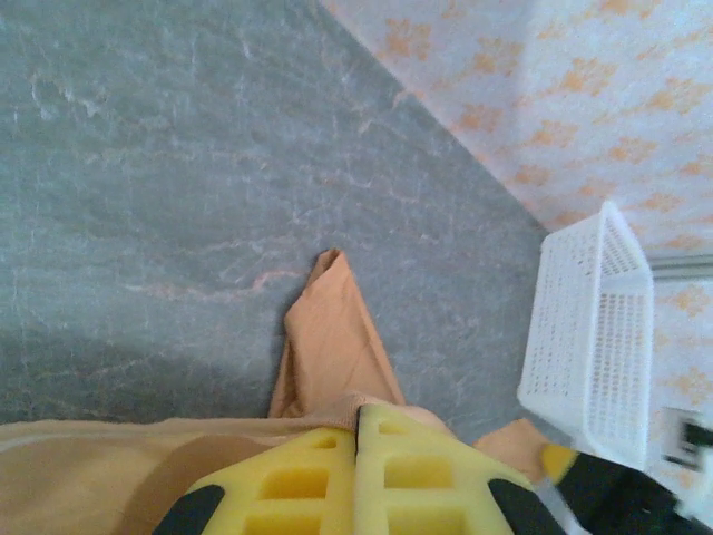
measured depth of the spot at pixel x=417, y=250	48.7cm
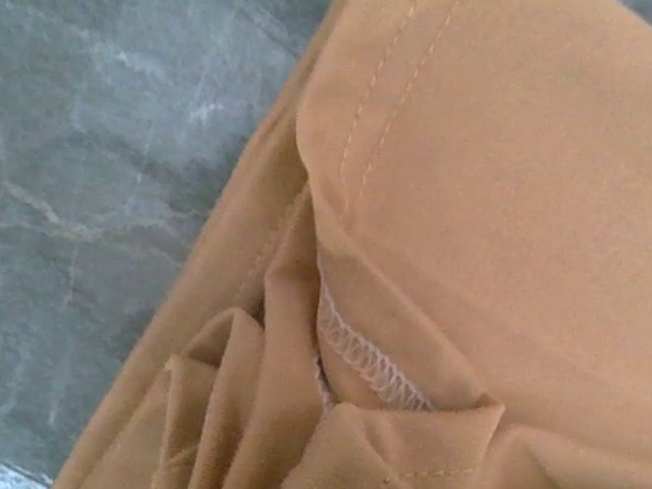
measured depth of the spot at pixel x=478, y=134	12.3cm
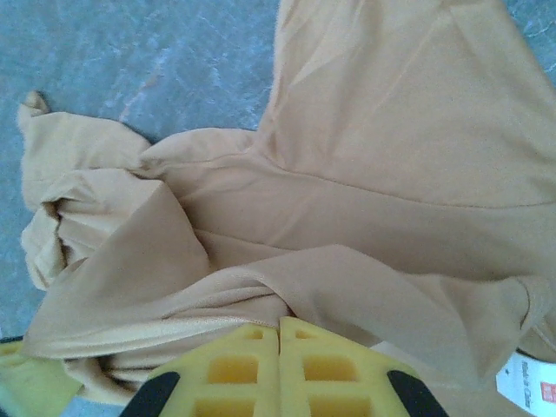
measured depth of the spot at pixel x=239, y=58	23.4cm
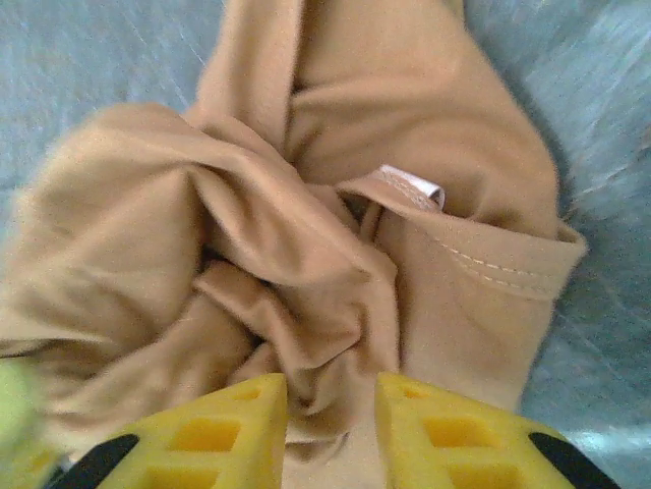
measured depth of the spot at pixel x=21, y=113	37.0cm
